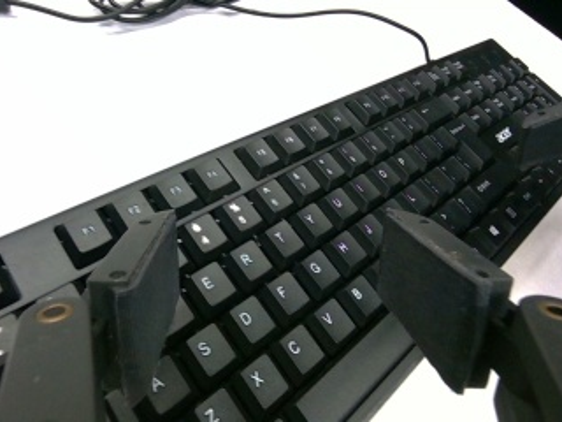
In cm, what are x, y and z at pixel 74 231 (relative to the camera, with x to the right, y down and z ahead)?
(-7.5, 0.7, 13.1)

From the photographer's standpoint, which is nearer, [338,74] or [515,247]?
[515,247]

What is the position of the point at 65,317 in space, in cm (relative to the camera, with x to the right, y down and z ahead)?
(-3.7, 1.8, 6.2)

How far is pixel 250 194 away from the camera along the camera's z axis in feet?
0.560

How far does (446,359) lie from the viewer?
80mm

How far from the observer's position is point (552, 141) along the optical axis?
18.1cm

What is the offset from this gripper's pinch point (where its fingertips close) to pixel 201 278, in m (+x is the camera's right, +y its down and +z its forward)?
(-0.030, 0.018, 0.026)

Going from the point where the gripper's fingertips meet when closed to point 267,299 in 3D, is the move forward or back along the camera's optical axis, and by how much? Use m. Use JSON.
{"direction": "forward", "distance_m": 0.034}

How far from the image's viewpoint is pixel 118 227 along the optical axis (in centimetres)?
14.1

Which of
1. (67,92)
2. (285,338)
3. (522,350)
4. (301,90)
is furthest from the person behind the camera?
(301,90)

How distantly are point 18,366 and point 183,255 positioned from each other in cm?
9.1

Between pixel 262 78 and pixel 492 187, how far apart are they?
15.5 centimetres

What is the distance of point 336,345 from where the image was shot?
14.8 cm

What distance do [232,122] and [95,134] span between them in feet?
0.245

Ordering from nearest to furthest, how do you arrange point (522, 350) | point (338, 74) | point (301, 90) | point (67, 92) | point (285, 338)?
1. point (522, 350)
2. point (285, 338)
3. point (67, 92)
4. point (301, 90)
5. point (338, 74)

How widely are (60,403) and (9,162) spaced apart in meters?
0.153

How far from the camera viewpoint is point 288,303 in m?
0.149

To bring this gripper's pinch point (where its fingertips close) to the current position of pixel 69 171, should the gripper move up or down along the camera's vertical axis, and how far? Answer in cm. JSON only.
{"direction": "up", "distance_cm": 2.6}

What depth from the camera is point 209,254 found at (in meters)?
0.147

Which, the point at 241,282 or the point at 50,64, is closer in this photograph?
the point at 241,282

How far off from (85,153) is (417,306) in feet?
0.518

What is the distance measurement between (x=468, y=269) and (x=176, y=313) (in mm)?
94

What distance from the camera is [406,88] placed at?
0.255 meters

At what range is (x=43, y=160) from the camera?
164 millimetres

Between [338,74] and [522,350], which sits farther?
[338,74]

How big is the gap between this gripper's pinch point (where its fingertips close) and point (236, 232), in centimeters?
4.7

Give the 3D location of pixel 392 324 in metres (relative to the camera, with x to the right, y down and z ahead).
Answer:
(0.046, 0.047, 0.163)
